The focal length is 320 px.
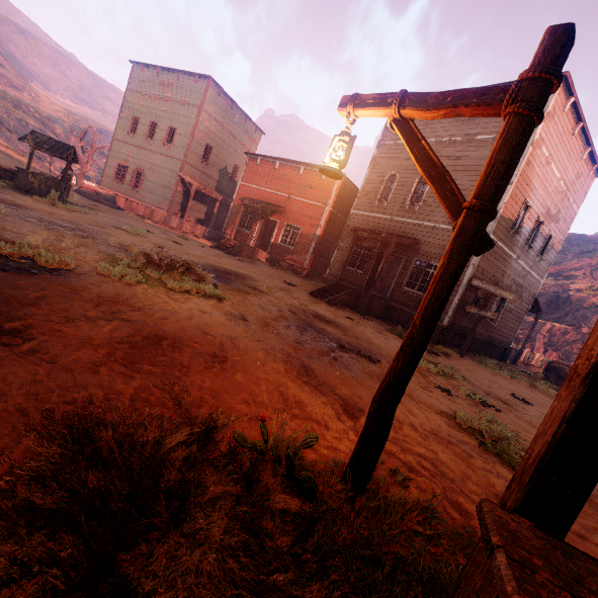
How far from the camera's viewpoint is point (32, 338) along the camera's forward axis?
290 centimetres

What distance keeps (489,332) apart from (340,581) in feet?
57.2

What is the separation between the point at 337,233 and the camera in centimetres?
2247

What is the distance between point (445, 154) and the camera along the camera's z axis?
1536 centimetres

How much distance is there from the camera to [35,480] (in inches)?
47.9

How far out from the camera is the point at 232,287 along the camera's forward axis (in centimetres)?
901

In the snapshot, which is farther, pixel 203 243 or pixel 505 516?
pixel 203 243

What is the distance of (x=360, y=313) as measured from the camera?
14761 mm

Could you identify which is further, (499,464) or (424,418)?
(424,418)

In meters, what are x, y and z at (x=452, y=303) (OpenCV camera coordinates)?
(6.42, 0.18, 13.58)

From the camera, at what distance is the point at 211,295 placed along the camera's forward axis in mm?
7094

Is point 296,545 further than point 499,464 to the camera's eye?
No

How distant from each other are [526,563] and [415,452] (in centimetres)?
299

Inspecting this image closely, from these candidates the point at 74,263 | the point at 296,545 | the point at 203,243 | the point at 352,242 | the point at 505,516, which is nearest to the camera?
the point at 505,516

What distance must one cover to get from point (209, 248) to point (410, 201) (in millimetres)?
11229

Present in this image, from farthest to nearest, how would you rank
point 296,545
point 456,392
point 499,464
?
point 456,392
point 499,464
point 296,545

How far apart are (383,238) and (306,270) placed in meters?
7.87

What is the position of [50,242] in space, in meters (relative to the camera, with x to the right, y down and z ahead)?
(-4.98, -1.13, 6.47)

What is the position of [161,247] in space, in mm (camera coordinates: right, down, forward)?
(-4823, -1798, 11350)

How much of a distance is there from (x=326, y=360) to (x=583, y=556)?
15.5 ft

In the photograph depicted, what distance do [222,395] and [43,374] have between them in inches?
57.5

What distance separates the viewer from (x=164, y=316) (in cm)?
480

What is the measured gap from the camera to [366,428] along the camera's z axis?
7.81 ft
